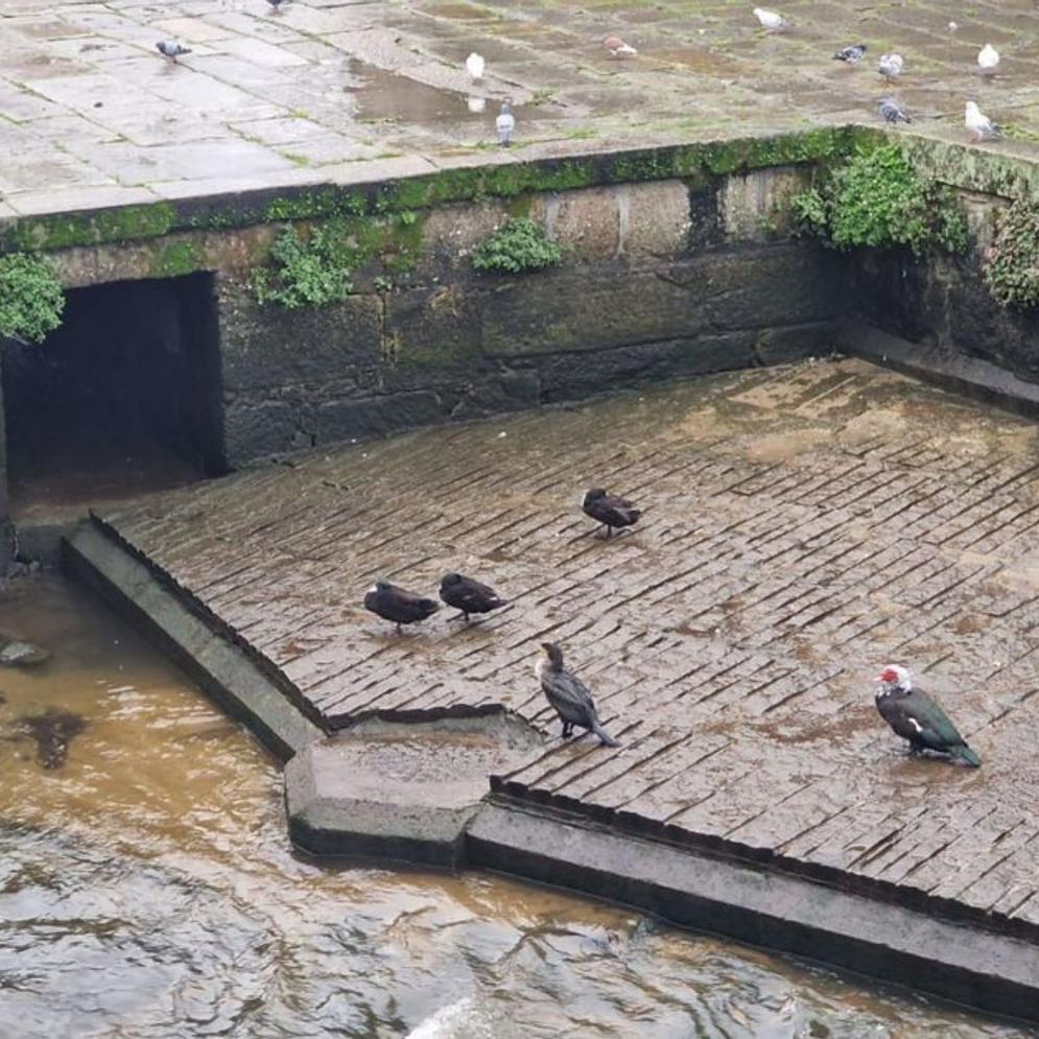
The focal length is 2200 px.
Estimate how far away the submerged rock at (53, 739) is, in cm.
943.8
